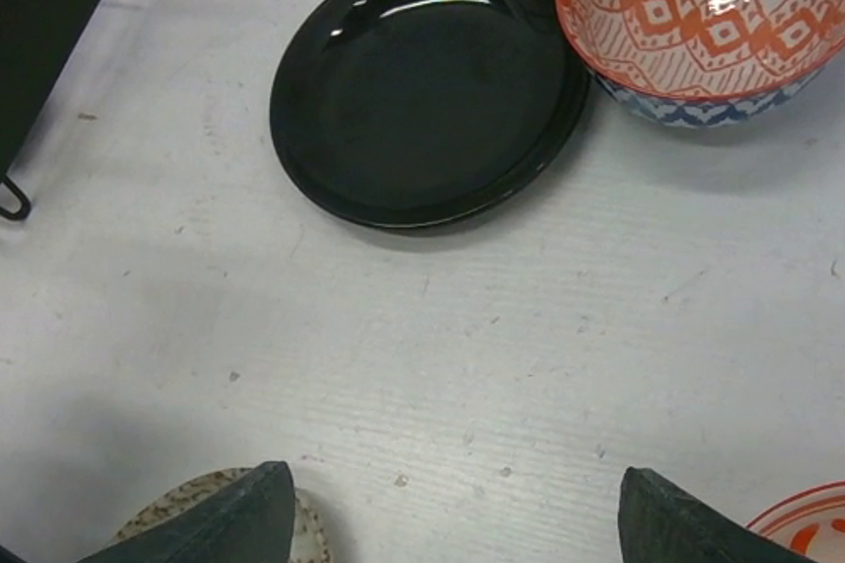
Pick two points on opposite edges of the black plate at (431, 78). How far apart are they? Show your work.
Actual size ≈ 14.6 cm
Opposite edges: (270, 106), (582, 106)
Size in pixels = 582 - 270 = 312 px
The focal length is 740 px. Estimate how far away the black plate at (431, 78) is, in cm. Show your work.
Depth = focal length * actual size / size in pixels = 740 * 14.6 / 312 = 34.6 cm
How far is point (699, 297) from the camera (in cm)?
29.8
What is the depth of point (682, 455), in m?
0.282
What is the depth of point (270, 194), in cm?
35.6
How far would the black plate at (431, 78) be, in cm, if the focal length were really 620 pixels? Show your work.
Depth = focal length * actual size / size in pixels = 620 * 14.6 / 312 = 29.0 cm
